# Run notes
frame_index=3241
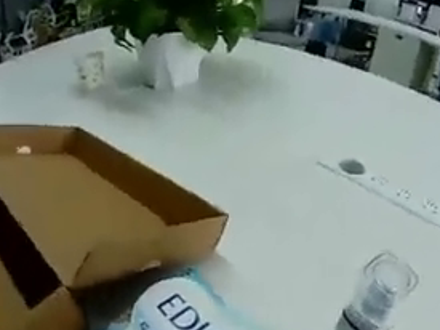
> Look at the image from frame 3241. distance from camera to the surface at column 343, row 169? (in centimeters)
46.1
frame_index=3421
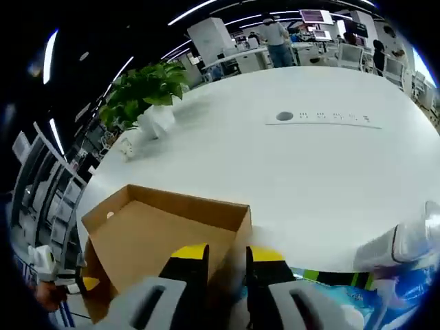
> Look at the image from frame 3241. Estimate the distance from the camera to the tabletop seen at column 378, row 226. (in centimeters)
35.8
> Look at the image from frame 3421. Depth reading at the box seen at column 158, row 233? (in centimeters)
18.7
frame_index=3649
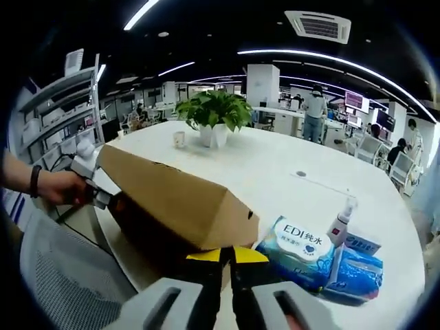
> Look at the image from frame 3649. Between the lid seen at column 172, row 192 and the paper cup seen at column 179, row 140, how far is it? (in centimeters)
70.4
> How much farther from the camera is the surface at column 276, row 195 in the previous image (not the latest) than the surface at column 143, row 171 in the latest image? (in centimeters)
7.5
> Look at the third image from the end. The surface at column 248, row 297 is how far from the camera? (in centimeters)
27.7
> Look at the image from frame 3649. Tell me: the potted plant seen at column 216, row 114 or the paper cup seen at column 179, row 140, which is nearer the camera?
potted plant
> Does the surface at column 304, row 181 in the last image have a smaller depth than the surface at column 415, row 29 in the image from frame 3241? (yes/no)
yes
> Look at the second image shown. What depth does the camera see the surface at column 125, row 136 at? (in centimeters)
98.1
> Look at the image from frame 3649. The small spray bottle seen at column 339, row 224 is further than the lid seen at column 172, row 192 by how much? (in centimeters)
11.2
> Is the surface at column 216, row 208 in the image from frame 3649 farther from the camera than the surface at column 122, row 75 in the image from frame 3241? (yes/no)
no
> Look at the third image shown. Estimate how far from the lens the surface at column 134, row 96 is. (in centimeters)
464.3
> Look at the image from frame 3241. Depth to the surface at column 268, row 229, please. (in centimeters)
35.1
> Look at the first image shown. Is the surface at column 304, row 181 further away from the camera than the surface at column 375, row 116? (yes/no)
no
